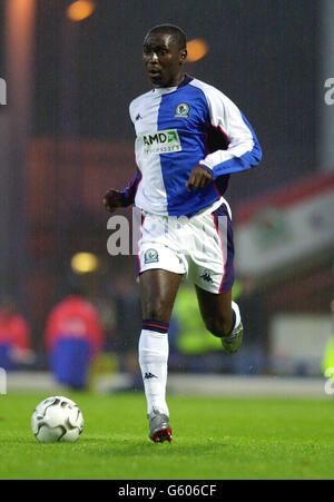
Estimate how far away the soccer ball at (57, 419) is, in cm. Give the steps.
Edge pixels: (30, 420), (84, 420)
Real span ≈ 27.6 cm
Span in pixels = 84 − 30 = 54 px
Focal length ≈ 2060 px
Distance from the camera = focal length × real span ÷ span in pixels = 2060 × 27.6 ÷ 54 = 1052.9 cm
